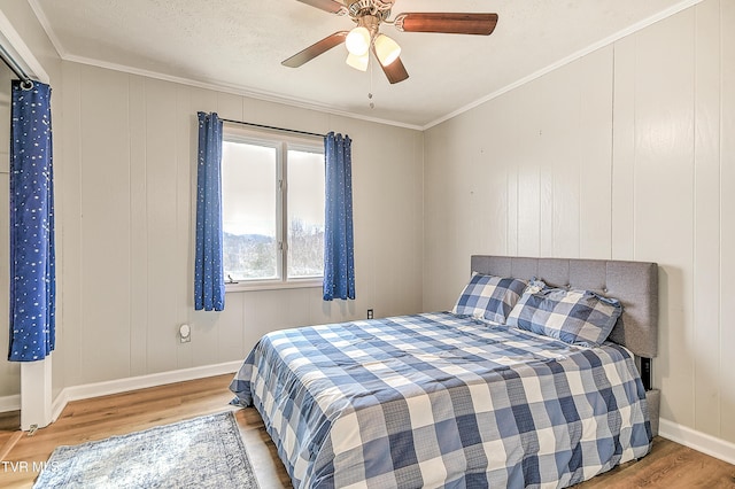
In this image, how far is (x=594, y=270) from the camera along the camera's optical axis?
2492mm

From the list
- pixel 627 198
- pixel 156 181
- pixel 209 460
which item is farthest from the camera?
pixel 156 181

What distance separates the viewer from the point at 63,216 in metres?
2.68

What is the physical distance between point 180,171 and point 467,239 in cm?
274

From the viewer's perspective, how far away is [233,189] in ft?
11.0

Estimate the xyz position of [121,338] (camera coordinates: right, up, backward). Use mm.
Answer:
(-1965, -747, -2893)

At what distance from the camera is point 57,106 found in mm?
2582

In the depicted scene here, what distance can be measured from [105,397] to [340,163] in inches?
110

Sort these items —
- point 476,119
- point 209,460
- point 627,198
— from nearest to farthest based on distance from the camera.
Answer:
point 209,460 → point 627,198 → point 476,119

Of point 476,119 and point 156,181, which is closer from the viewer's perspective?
point 156,181

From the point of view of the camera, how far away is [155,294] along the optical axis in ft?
9.87

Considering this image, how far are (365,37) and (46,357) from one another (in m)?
2.68

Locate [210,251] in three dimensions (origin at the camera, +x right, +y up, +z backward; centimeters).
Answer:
(-132, -6, -305)

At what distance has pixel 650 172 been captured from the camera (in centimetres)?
227

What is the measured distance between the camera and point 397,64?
2.15 m

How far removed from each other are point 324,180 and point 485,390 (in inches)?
106

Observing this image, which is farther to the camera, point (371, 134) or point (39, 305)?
point (371, 134)

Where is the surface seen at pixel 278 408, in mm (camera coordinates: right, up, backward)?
(-473, -869, -1926)

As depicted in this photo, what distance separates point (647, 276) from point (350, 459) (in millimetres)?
2036

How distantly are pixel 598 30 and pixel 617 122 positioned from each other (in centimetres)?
60

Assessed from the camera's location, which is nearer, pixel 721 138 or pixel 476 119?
pixel 721 138

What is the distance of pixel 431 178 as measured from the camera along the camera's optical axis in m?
4.20

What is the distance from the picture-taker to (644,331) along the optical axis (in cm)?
219
